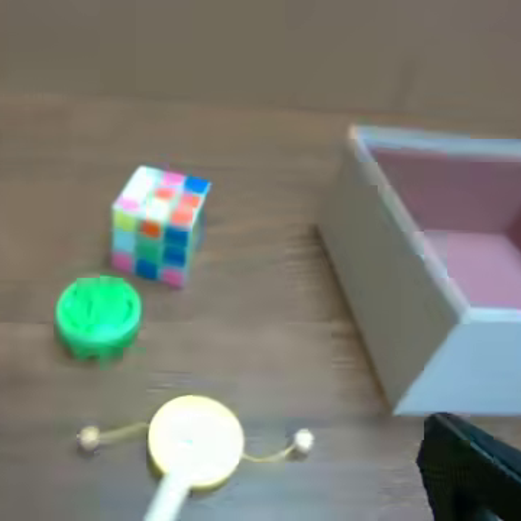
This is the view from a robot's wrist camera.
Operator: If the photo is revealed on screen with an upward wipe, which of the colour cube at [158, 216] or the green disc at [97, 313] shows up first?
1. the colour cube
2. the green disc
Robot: 2
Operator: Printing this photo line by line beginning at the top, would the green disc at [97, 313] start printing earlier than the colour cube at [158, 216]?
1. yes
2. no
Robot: 2
